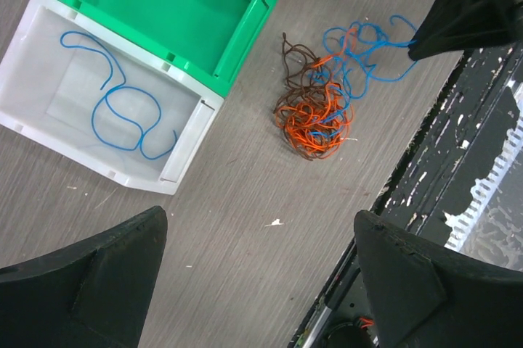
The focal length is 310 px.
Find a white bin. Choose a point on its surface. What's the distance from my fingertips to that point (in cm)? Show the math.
Where the fingertips would meet: pixel (259, 213), depth ≈ 14.9 cm
White bin: pixel (45, 94), depth ≈ 33.0 cm
Forward = object depth - fingertip depth = 33.0 - 14.9 = 18.1 cm
Right of the fingertips ≈ -23.0 cm
Down from the fingertips ≈ -10.4 cm
Distance = √(forward² + right² + down²) = √(18.1² + (-23.0)² + (-10.4)²) = 31.1 cm
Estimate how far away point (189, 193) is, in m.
0.379
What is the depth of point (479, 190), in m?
0.413
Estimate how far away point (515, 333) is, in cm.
5.7
